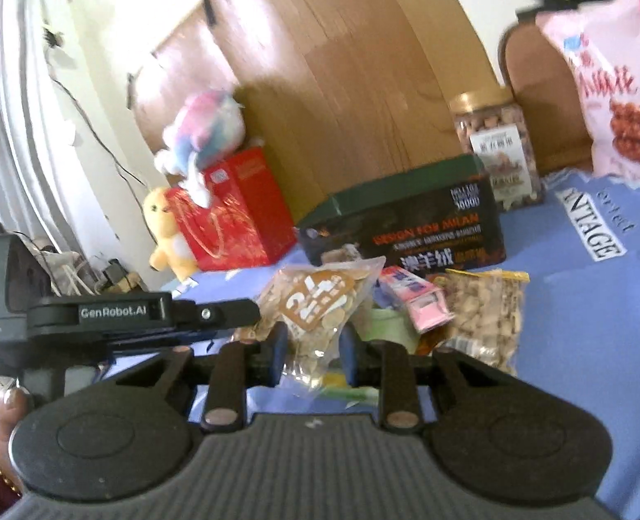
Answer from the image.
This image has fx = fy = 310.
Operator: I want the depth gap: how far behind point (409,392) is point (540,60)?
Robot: Approximately 202 millimetres
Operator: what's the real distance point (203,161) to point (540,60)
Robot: Approximately 544 millimetres
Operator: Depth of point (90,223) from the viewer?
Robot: Approximately 765 millimetres
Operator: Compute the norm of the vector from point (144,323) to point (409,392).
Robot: Approximately 124 millimetres
